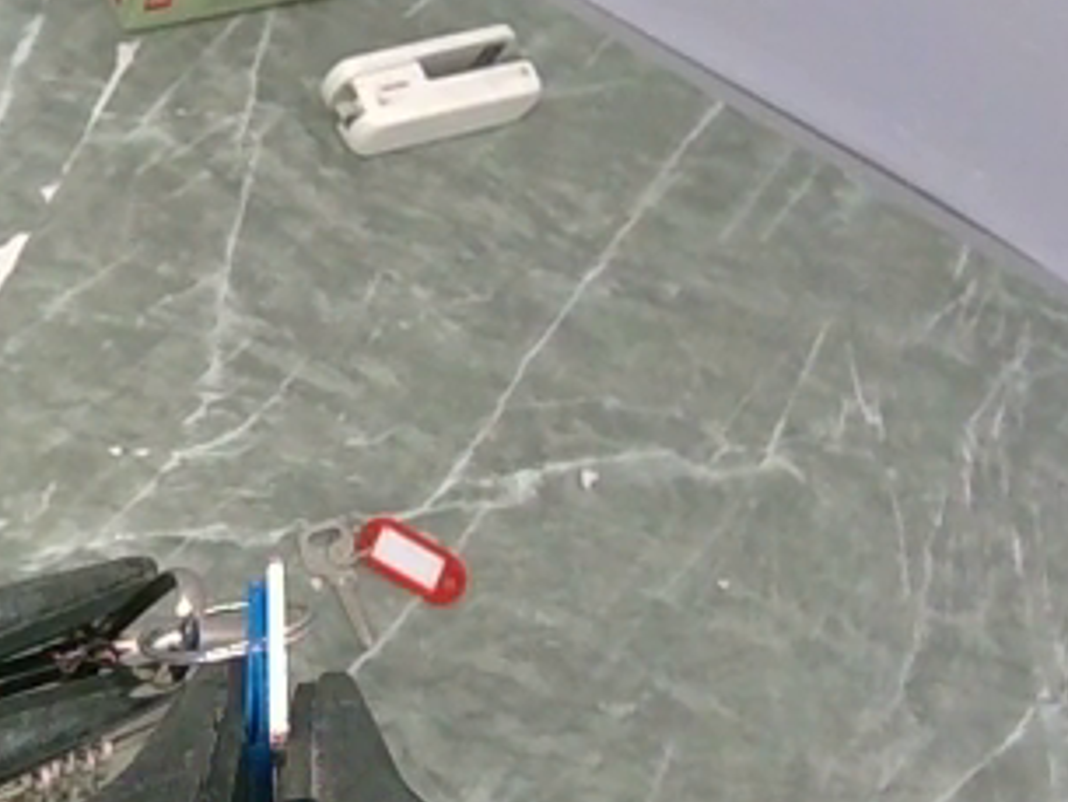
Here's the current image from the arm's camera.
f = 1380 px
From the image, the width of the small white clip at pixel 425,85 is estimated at 4 centimetres.
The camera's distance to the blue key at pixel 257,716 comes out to 13 centimetres.
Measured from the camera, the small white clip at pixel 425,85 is 62 centimetres away.
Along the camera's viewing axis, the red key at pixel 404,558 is 55 centimetres out.
